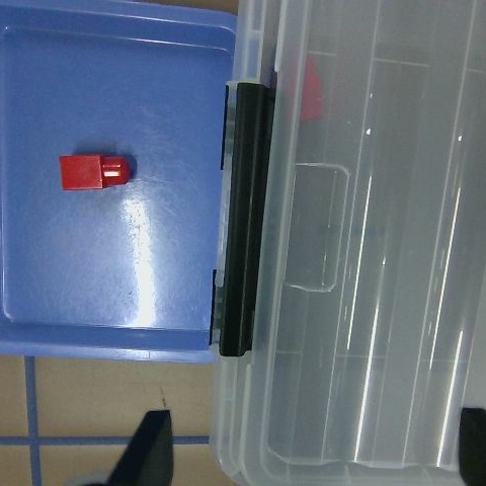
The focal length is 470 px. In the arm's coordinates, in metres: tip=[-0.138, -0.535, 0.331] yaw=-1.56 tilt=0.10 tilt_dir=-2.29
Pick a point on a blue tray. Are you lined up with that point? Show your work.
Blue tray: pixel (89, 273)
Where the gripper would land: (282, 288)
Gap right in the picture: about -0.182 m
Gap up in the picture: about -0.023 m (as if seen from straight overhead; perspective puts the point's pixel above the landing spot)
Picture right, in the arm's axes = (cos(yaw), sin(yaw)) = (cos(-1.56), sin(-1.56)) = (0.011, -1.000)
Picture up, in the arm's axes = (-sin(yaw), cos(yaw)) = (1.000, 0.011)
Move = gap right * picture right + gap up * picture up = -0.182 * (0.011, -1.000) + (-0.023) * (1.000, 0.011) = (-0.025, 0.182) m
Goal = tip + move = (-0.138, -0.535) + (-0.025, 0.182) = (-0.163, -0.353) m
Length of the move = sqrt((-0.025)^2 + 0.182^2) = 0.184 m
Lined up (within 0.02 m)? 0.184 >= 0.02, so no
